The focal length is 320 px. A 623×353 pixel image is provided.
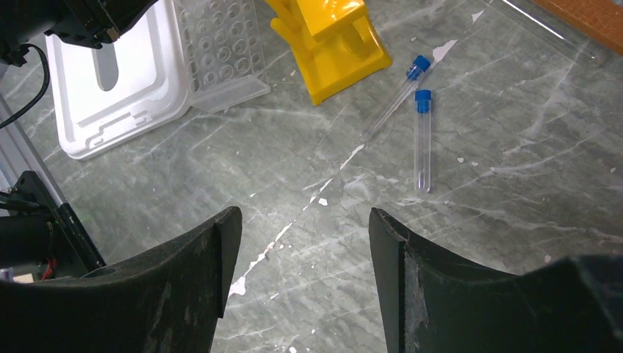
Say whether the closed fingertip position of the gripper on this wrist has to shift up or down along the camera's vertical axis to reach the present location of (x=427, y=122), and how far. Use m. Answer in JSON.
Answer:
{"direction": "up", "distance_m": 0.062}

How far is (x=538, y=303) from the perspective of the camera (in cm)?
4.4

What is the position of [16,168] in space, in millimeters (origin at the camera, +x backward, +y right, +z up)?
(-464, -442, 9)

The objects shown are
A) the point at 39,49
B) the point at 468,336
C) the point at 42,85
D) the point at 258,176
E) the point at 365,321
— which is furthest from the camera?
the point at 42,85

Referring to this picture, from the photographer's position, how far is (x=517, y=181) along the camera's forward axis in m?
0.24

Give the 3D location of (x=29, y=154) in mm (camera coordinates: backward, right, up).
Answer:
(-455, -415, 29)

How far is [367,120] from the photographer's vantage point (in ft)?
0.92

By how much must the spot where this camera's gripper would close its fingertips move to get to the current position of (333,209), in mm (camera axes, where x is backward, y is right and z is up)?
(-141, 20, -13)

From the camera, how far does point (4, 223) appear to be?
369 millimetres

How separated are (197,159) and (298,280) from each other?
16.9 centimetres

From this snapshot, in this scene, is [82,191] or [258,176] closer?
[258,176]

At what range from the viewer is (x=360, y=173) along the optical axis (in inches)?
11.13

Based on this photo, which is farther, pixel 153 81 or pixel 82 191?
pixel 82 191

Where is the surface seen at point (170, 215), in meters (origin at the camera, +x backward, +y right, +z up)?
(-0.357, -0.166, -0.046)

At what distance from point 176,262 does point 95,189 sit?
1.321ft

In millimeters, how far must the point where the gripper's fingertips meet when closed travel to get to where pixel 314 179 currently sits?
149

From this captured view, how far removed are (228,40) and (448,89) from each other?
229mm

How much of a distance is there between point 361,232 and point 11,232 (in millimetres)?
405

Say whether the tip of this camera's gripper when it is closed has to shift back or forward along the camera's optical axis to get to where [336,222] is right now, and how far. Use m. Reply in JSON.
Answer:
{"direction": "forward", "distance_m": 0.139}

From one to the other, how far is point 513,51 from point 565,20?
0.03 meters

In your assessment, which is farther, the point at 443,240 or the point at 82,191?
the point at 82,191

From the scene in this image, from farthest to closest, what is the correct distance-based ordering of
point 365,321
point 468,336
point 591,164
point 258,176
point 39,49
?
point 39,49 > point 258,176 > point 365,321 > point 591,164 > point 468,336

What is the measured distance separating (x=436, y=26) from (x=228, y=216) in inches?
9.26

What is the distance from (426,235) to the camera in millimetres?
260

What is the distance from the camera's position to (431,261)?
3.27 inches

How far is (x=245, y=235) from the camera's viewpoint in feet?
1.05

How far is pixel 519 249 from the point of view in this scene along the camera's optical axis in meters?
0.24
